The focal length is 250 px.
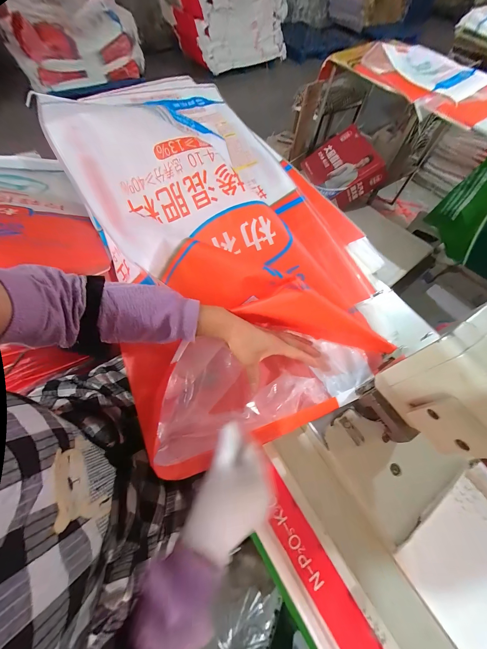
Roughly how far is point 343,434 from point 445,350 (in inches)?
9.24

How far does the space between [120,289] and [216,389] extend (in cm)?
20.6

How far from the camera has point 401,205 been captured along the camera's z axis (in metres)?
1.75

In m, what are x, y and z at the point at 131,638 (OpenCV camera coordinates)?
(-0.096, 0.269, 0.212)

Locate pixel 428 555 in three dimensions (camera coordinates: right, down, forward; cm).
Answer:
(24.6, 30.7, 32.9)

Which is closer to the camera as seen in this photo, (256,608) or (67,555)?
(67,555)

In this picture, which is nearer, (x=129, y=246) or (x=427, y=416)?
(x=427, y=416)

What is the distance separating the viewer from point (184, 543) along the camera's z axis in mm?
244

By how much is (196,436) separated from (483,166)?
1.55 metres

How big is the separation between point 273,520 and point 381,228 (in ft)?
4.86

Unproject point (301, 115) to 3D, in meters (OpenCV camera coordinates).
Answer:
(0.290, -1.047, 1.238)

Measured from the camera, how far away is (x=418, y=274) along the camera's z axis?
61.04 inches

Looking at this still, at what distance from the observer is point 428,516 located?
34.8 centimetres

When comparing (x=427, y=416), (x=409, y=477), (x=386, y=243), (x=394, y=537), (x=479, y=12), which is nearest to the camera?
(x=427, y=416)

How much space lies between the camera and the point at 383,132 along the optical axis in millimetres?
1321

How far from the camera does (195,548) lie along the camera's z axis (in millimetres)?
240

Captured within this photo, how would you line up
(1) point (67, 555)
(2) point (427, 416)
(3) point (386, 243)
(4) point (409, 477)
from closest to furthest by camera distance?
(1) point (67, 555), (2) point (427, 416), (4) point (409, 477), (3) point (386, 243)

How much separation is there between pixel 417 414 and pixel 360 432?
6.04 inches

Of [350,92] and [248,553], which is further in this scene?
[350,92]

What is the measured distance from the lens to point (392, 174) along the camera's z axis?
1.41m

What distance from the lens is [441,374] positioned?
9.20 inches

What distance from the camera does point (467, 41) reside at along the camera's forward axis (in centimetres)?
157.8

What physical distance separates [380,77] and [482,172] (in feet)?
2.08
